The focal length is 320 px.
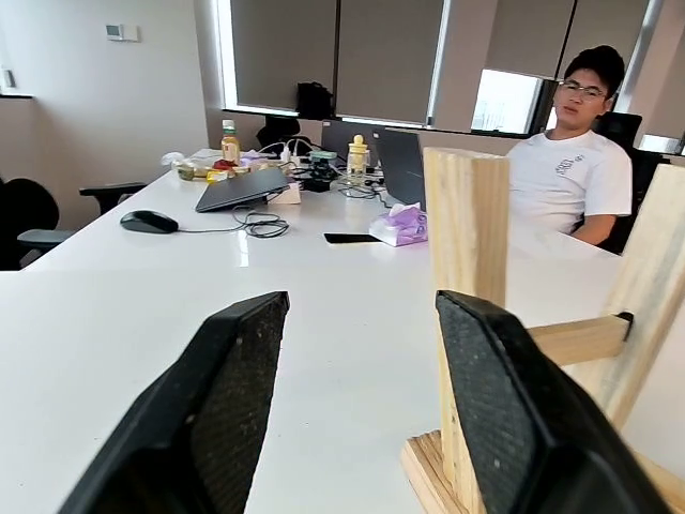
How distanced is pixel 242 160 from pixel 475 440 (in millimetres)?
1409

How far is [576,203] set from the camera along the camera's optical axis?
120.4cm

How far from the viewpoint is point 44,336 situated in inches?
13.50

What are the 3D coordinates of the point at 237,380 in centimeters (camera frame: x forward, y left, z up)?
(6.7, 2.4, -2.1)

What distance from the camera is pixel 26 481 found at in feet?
0.695

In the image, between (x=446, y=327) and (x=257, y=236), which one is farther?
(x=257, y=236)

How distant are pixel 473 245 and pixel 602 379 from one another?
0.538 ft

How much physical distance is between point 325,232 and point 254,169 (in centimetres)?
58.6

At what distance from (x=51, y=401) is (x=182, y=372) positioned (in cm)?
32.1

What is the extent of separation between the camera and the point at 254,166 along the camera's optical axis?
1.209m

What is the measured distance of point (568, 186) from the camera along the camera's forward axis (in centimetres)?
119.9

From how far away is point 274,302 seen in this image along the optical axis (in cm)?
9.3

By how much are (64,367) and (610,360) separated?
45.2 cm

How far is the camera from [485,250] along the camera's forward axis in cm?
13.0

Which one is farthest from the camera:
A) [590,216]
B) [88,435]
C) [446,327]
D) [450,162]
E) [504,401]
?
[590,216]

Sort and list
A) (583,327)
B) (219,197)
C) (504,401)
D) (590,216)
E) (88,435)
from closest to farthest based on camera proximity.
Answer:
(504,401) < (583,327) < (88,435) < (219,197) < (590,216)

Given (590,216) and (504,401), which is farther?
(590,216)

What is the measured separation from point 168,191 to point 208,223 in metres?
0.333

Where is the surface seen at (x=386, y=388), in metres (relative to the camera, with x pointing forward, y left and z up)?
(0.325, -0.032, -0.110)

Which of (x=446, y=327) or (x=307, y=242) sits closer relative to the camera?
(x=446, y=327)

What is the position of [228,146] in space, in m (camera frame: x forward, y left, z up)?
(1.202, 0.466, 0.488)

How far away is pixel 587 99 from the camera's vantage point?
1115 millimetres

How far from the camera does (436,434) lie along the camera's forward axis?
0.257m
